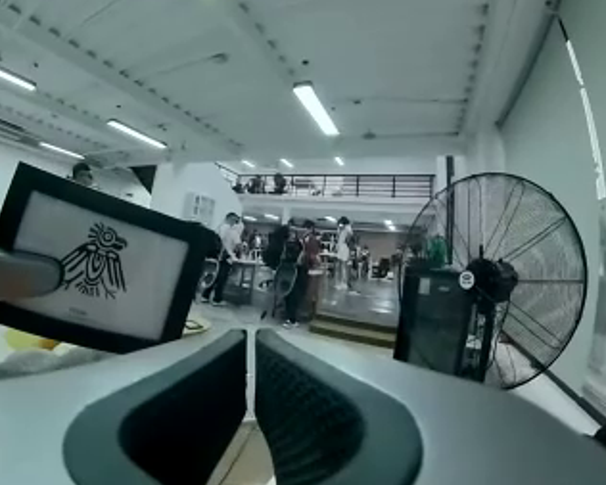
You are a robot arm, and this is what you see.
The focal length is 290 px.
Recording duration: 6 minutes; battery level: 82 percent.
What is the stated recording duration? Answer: The stated recording duration is 6 minutes.
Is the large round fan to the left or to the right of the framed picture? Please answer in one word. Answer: Right
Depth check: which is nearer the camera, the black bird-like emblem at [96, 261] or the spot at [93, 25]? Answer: The black bird-like emblem at [96, 261].
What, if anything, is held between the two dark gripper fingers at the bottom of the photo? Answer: Nothing appears to be held between the two gripper fingers.
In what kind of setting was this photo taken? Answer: It was taken in a large indoor space with a white ceiling, long ceiling lights and an upper level with a railing.
